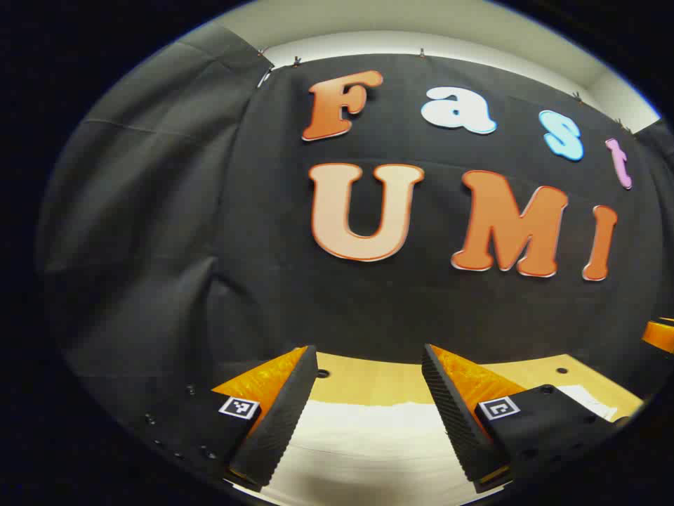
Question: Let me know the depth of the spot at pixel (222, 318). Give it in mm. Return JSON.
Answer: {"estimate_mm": 703}

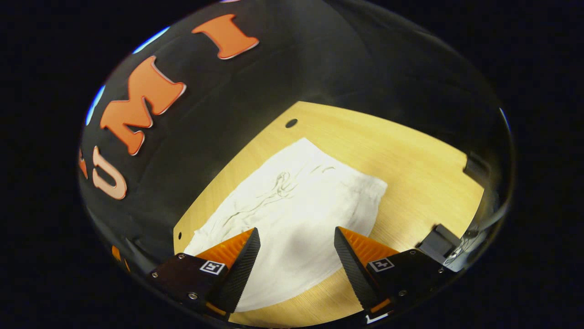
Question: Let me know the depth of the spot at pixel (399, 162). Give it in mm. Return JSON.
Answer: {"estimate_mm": 237}

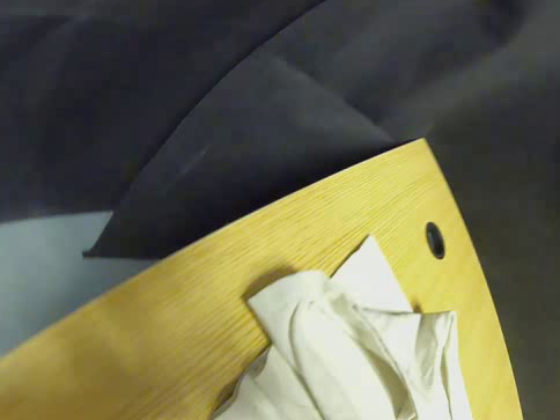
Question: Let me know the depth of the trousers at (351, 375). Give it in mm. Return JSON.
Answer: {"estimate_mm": 258}

